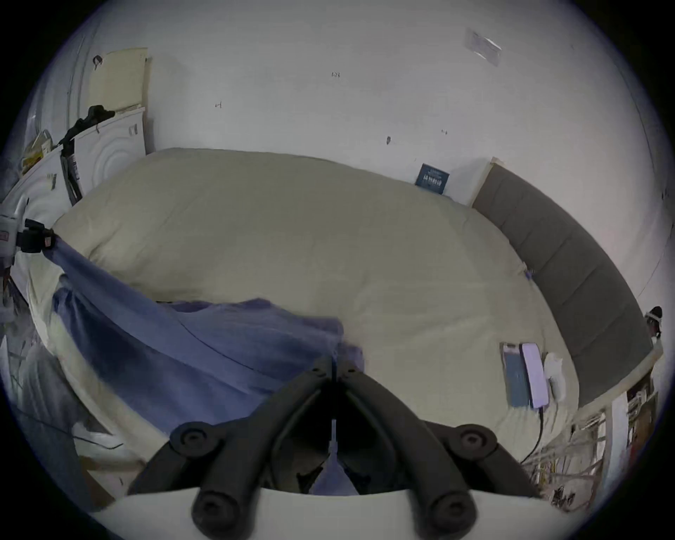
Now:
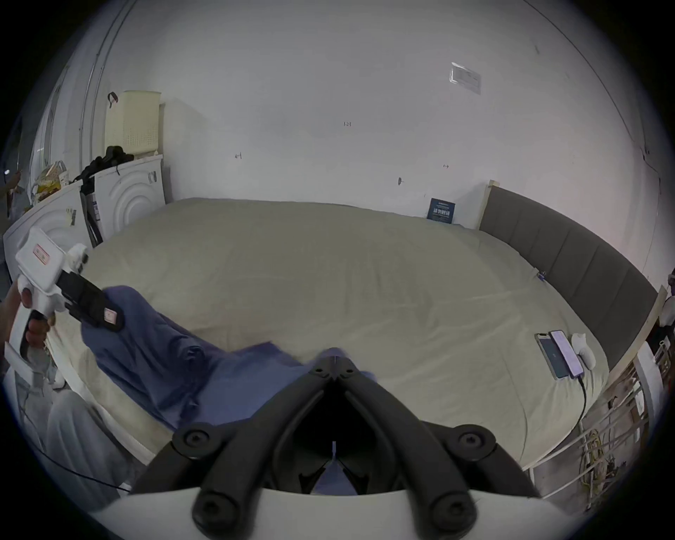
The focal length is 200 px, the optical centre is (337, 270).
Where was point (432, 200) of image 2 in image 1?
[424, 166]
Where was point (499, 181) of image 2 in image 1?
[503, 160]
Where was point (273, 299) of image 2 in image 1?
[194, 258]
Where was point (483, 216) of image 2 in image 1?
[479, 193]
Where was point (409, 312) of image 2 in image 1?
[337, 289]
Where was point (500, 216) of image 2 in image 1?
[496, 197]
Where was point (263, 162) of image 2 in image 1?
[243, 112]
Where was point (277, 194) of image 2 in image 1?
[255, 145]
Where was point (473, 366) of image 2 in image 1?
[397, 373]
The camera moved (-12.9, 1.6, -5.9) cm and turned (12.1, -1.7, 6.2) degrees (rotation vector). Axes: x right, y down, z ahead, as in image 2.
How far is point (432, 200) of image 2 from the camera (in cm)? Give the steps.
Same point in image 1: (424, 166)
Lens distortion: too large to triangulate
Depth ≈ 108.0 cm
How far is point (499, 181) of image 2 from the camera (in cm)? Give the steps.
Same point in image 1: (503, 160)
Lens distortion: too large to triangulate
Depth ≈ 93.8 cm
